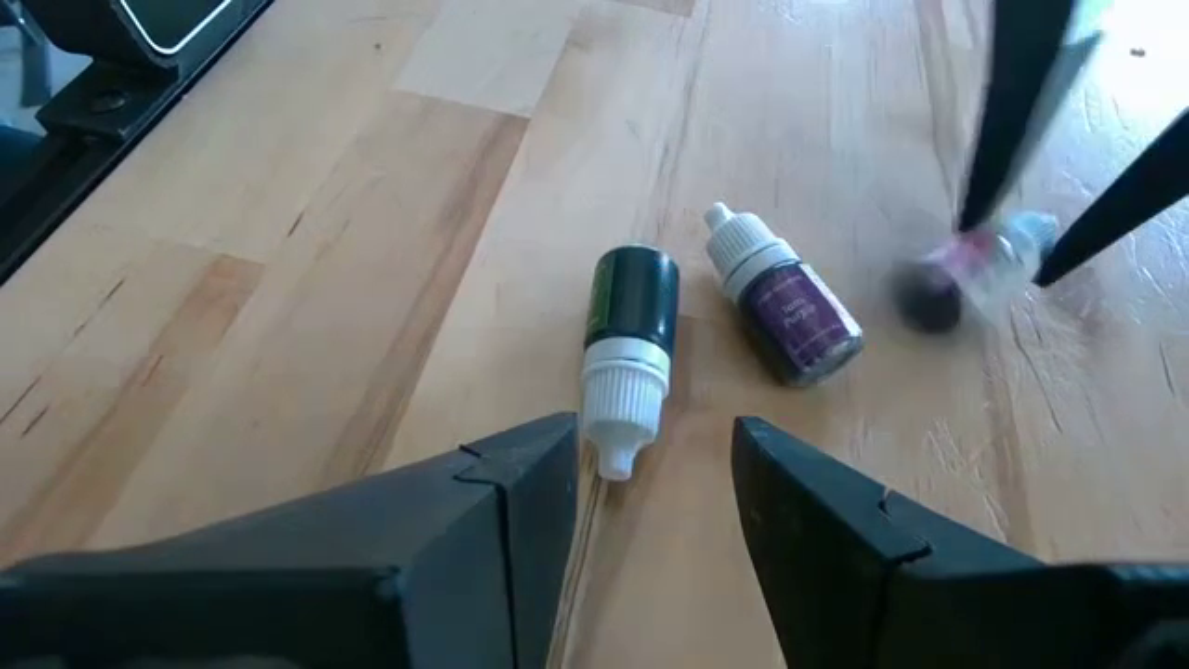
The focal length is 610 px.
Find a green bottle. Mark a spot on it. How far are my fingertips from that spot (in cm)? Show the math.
Where the fingertips would meet: pixel (662, 440), depth ~ 10.9 cm
Green bottle: pixel (632, 305), depth ~ 12.6 cm
Ahead = object depth - fingertip depth = 12.6 - 10.9 = 1.7 cm
Right of the fingertips ~ -0.5 cm
Down from the fingertips ~ -2.5 cm
Total distance = sqrt(ahead**2 + right**2 + down**2) = sqrt(1.7**2 + (-0.5)**2 + (-2.5)**2) = 3.1 cm
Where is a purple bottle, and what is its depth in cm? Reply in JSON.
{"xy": [796, 305], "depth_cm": 13.0}
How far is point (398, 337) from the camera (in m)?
0.14
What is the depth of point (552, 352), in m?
0.14
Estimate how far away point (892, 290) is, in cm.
15.6
